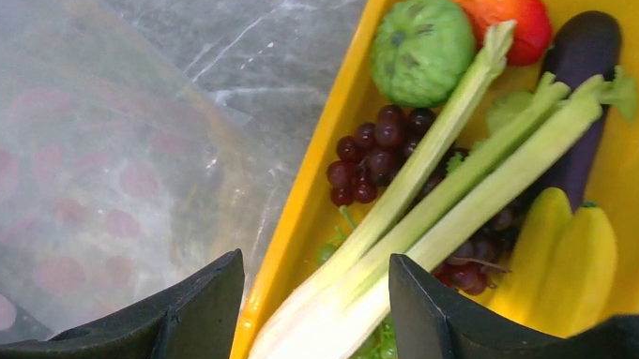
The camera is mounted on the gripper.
Query: Suppose a robot must pull the eggplant, not push it, so it lines up with the image centre. Which side of the eggplant should the gripper hold, left or right?
Result: left
Query: Suppose a check flags an error unless the round green fruit seen at <425, 44> sits left of the gripper from the camera's view. Would the check pass?
Result: no
Query: Cutting a strip off one side of this photo to lose the round green fruit seen at <425, 44> but keep the eggplant, which side should I cut, left or right?
Result: left
